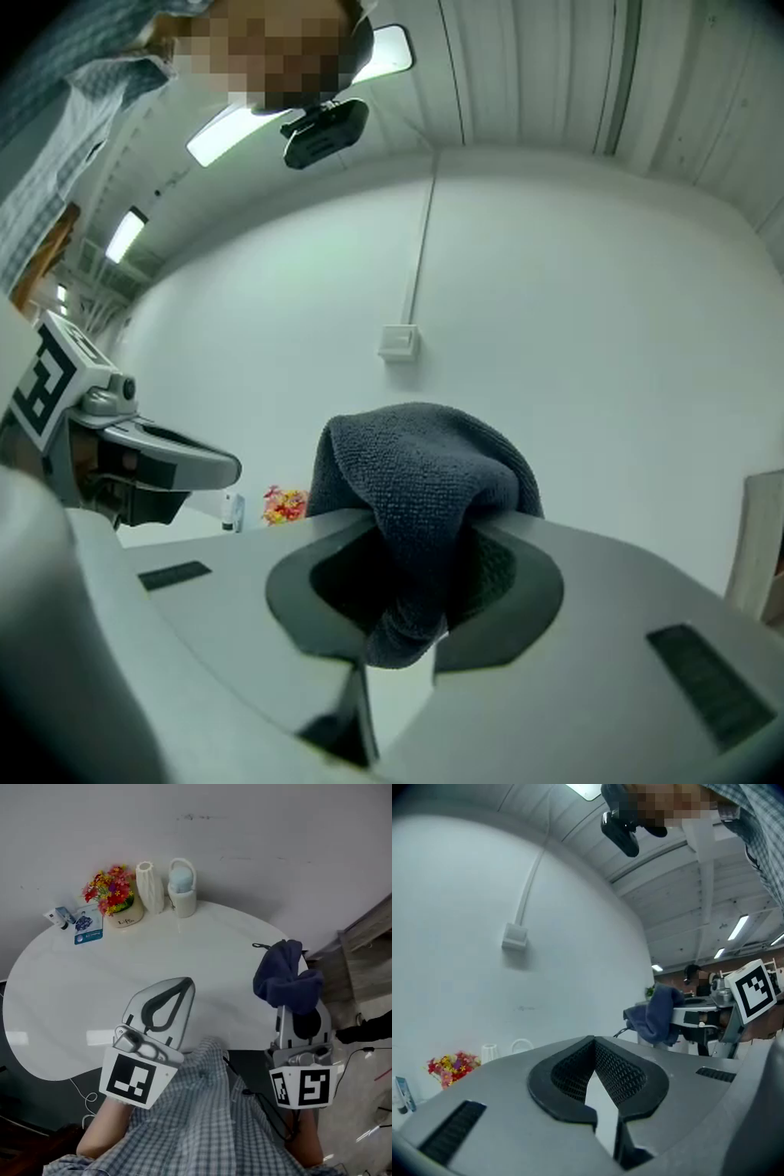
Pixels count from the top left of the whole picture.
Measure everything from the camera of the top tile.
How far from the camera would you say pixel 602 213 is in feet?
1.63

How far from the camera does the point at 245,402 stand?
0.74 metres

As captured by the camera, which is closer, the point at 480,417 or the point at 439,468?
the point at 439,468

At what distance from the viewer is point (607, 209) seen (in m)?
0.49

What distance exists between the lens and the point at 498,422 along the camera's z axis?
47.0 cm

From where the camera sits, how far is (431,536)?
0.233 ft

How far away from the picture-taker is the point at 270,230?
1068 mm

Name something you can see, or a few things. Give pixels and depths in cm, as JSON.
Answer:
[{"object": "cloth", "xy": [417, 497], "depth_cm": 7.2}]

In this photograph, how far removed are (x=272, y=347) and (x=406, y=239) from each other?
59.2 cm

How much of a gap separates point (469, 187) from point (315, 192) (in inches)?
34.74

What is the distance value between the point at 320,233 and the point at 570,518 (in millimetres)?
1290

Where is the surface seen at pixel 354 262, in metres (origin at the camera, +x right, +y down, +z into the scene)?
(-0.141, -0.452, 0.752)

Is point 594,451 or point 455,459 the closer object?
point 455,459

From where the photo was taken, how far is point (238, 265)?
1.07 metres

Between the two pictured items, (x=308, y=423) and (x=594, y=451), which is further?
(x=308, y=423)

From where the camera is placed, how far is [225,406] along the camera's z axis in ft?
2.55

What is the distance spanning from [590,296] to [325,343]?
774 mm

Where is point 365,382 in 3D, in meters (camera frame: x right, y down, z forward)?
(-0.071, -0.026, 0.606)
